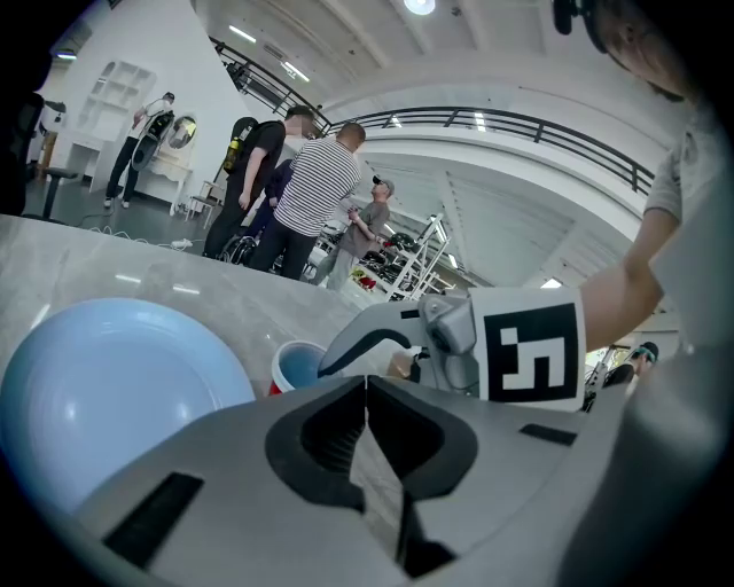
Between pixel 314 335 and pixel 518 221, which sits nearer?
pixel 314 335

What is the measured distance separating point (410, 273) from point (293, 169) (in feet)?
5.592

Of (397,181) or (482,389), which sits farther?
(397,181)

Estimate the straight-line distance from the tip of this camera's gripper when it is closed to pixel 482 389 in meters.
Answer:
0.066

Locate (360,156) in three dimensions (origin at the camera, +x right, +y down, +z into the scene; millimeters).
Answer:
(-100, -2477, 2710)

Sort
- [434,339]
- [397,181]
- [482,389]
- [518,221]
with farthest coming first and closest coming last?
[397,181] → [518,221] → [434,339] → [482,389]

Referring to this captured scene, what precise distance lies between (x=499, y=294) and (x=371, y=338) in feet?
0.338

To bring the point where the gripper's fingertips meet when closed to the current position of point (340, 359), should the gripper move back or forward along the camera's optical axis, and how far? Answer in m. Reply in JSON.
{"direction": "forward", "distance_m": 0.038}

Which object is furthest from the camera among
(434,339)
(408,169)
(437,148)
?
(408,169)

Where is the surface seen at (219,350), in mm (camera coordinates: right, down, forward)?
(-170, 69, 159)

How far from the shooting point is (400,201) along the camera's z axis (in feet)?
14.521

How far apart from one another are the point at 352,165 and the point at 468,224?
3181 mm

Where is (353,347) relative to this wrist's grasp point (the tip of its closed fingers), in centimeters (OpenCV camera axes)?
(-1.9, -0.3, 3.7)

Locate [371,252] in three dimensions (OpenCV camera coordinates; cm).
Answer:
(6.7, -52.8, 235.2)

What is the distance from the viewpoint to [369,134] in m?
2.379

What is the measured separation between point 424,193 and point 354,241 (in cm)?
253.4

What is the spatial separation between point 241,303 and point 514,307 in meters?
0.393

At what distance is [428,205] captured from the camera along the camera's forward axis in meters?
3.700

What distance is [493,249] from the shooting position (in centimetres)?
330.3

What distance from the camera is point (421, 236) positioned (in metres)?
1.787

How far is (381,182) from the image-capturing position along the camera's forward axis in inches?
65.38

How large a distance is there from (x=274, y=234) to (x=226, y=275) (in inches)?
32.83

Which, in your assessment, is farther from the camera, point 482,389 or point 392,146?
point 392,146

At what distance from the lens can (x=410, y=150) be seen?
1.957m

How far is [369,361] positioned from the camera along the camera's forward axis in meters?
0.386

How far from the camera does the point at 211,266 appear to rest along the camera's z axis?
0.325 meters

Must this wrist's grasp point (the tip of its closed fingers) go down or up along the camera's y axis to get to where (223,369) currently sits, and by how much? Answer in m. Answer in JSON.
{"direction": "down", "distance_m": 0.035}
